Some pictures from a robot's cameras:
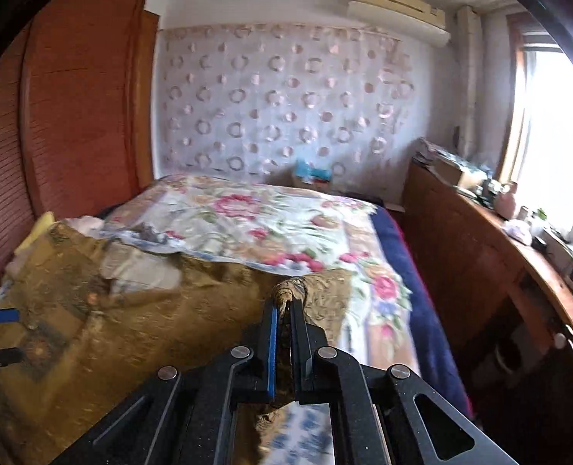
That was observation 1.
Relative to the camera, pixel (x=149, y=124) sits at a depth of 1.83m.
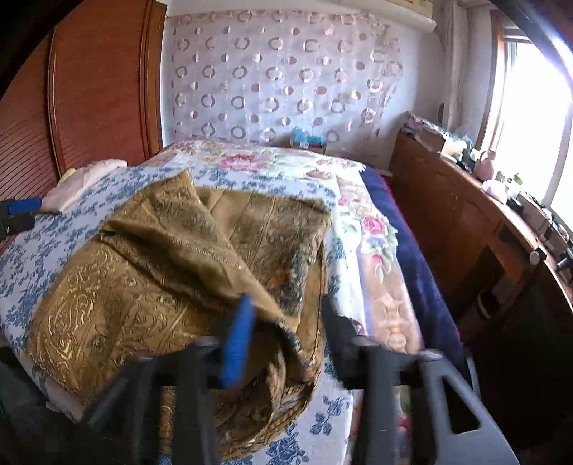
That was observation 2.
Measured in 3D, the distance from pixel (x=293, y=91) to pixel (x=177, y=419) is 2.15m.
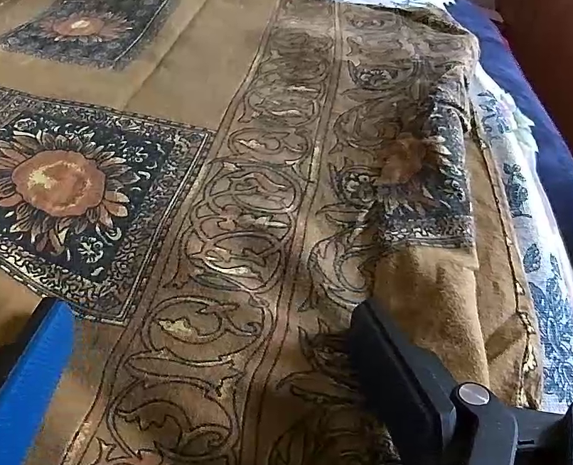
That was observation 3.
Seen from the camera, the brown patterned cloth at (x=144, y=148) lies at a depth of 0.17m.
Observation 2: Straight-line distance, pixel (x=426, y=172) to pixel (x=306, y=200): 1.50m.
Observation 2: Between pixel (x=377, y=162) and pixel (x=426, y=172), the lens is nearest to pixel (x=426, y=172).
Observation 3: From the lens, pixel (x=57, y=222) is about 0.14m away.
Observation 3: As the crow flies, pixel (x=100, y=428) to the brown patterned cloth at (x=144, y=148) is 0.11m.
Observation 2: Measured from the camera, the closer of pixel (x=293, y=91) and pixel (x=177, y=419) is pixel (x=177, y=419).
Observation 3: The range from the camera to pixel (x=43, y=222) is 0.14m.
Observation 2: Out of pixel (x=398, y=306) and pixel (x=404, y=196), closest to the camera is pixel (x=398, y=306).
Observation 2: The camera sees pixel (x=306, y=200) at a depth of 0.33m.
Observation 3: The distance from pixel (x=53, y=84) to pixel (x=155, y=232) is 0.12m.
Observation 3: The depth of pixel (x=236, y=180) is 0.16m.
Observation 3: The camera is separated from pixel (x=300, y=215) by 0.15m.
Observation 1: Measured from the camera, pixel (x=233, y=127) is 1.92m away.
